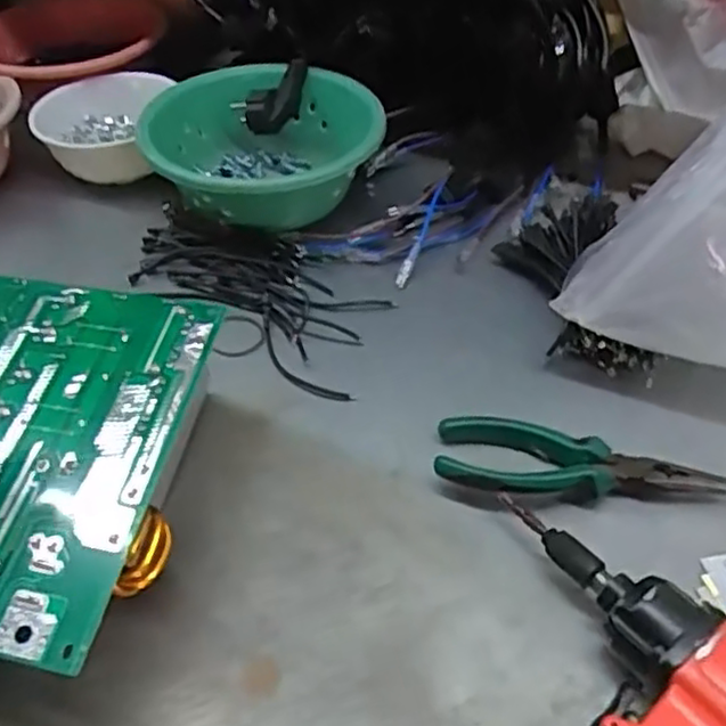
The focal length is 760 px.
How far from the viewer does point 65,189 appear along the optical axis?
62.9 centimetres

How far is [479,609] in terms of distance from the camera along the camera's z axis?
37.2 cm

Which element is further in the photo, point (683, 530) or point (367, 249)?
point (367, 249)

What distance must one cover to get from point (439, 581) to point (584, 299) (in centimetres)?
17.3

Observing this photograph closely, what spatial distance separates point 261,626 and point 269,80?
438 millimetres

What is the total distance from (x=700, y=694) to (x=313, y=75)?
497 millimetres

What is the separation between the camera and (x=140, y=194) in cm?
60.2

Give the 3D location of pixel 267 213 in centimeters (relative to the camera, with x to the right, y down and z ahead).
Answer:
(-7.1, -10.9, 54.8)

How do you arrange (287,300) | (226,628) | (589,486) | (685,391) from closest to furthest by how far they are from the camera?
(226,628), (589,486), (685,391), (287,300)

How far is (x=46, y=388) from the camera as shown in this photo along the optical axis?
0.370m

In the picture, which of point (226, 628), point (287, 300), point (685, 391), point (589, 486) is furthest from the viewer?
point (287, 300)

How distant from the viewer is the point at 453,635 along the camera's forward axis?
36.3 cm

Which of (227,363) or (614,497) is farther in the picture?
(227,363)

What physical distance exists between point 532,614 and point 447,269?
0.259 meters

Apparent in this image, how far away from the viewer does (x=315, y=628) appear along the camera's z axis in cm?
36.7

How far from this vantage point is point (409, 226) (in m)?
0.565

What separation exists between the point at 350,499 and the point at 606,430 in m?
0.156

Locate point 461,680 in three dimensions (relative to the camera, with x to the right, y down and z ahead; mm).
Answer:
(44, 144, 349)

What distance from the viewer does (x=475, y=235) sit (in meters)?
0.577

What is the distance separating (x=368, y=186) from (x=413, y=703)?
1.377ft

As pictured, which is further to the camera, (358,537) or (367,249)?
(367,249)

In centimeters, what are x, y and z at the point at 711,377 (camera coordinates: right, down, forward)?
(20.4, 0.8, 45.7)

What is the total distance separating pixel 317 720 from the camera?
0.338m
